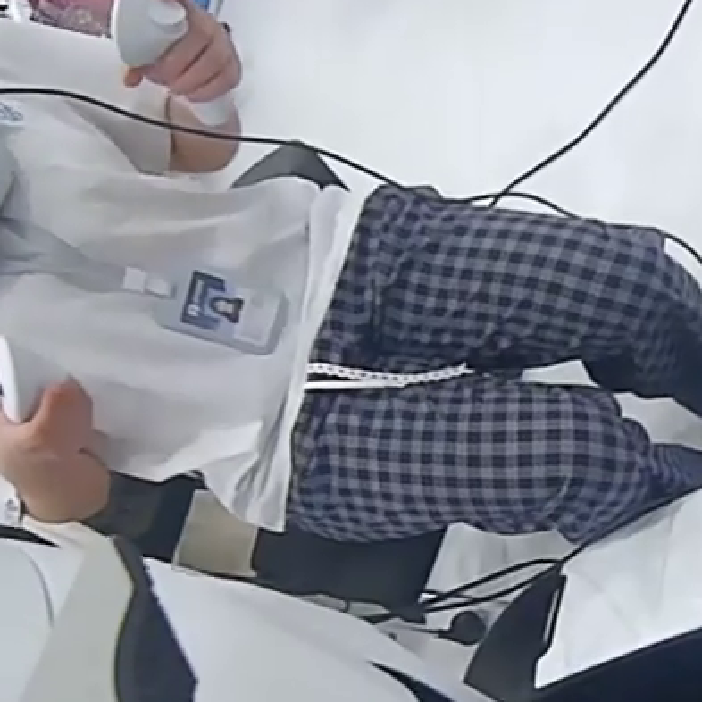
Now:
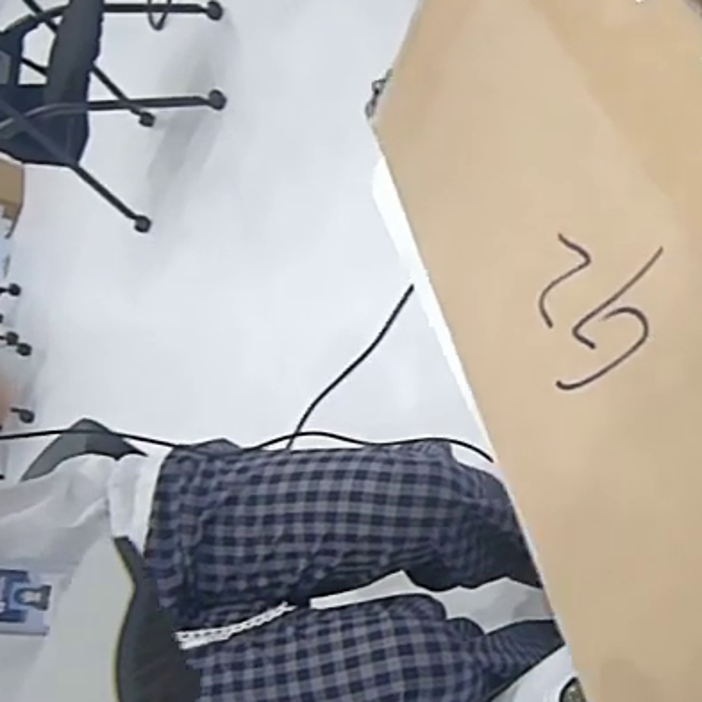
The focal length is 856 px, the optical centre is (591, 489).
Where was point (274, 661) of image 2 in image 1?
[446, 418]
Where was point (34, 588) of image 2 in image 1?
[228, 299]
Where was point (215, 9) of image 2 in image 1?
out of view
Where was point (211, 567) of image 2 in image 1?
[399, 312]
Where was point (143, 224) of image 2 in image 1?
out of view
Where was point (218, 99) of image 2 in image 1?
out of view
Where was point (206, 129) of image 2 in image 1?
out of view
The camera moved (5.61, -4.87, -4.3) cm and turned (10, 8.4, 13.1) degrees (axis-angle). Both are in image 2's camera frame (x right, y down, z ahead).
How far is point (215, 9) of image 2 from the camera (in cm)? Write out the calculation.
Match in image 1: out of view, so can't triangulate
Depth by eye ~ 247.6 cm
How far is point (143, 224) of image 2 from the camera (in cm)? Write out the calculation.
Match in image 1: out of view, so can't triangulate
Depth by eye ~ 263.7 cm
